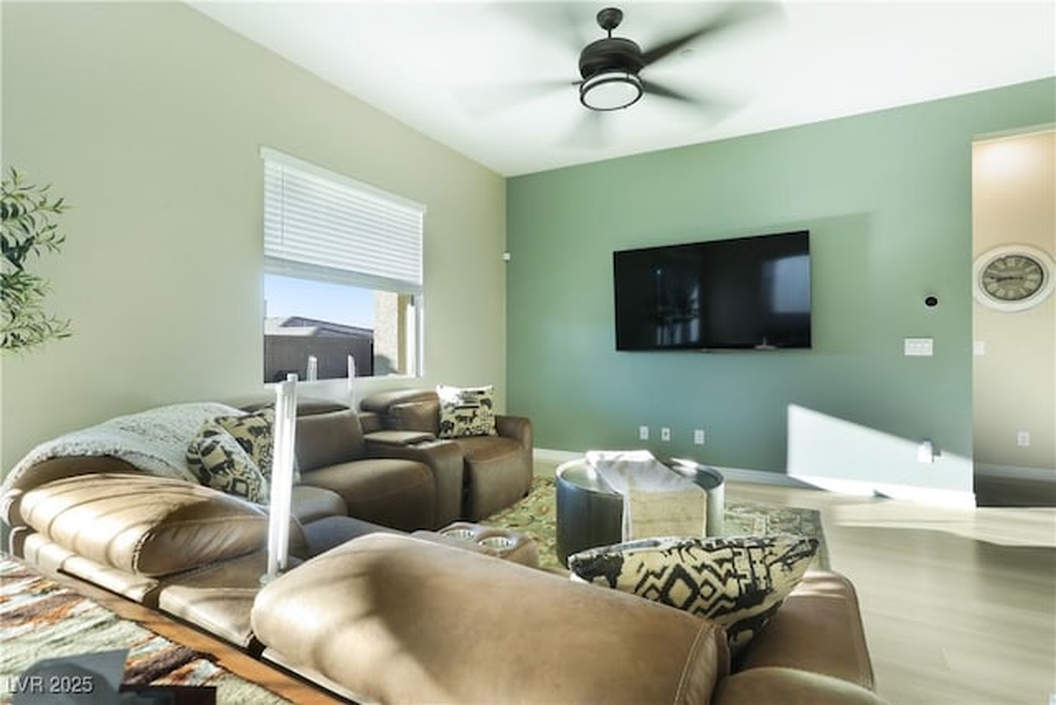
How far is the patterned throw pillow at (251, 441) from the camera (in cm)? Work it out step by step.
Edge pixels: (216, 418), (270, 477)
True size ≈ 37.6 cm
Size in the image = √((270 − 216)² + (477 − 418)²) = 80 px
Focal length ≈ 490 px
Distance from the camera = focal length × true size ÷ size in the image = 490 × 37.6 ÷ 80 = 230.3 cm
